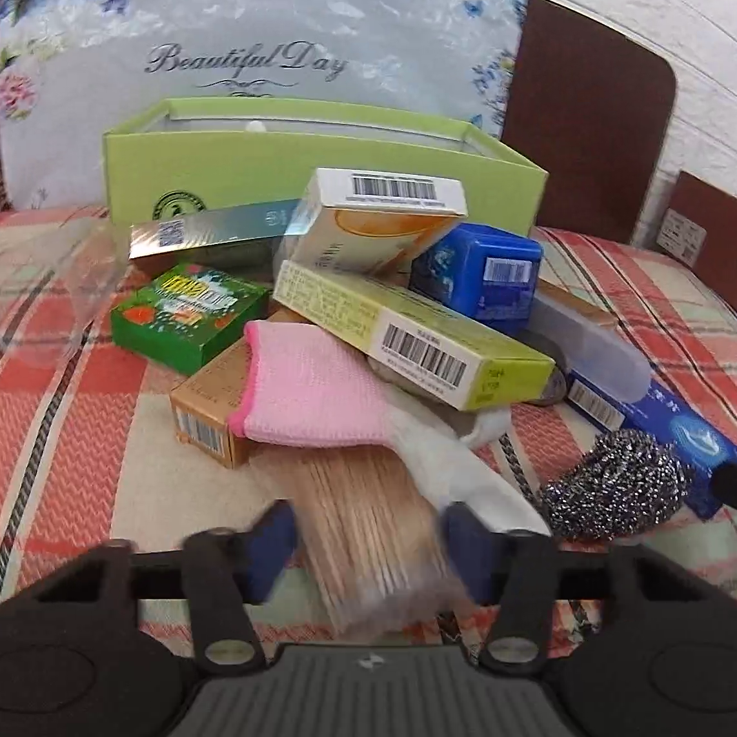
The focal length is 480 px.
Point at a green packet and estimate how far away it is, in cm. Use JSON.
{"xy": [195, 309], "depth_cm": 21.4}
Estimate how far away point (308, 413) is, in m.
0.161
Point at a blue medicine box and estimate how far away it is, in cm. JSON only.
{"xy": [482, 272], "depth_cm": 22.2}
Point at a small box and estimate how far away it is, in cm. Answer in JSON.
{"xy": [468, 364], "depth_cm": 15.5}
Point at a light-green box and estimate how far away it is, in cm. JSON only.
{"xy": [188, 155], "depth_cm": 23.1}
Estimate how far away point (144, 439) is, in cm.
17.7
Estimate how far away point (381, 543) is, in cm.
14.3
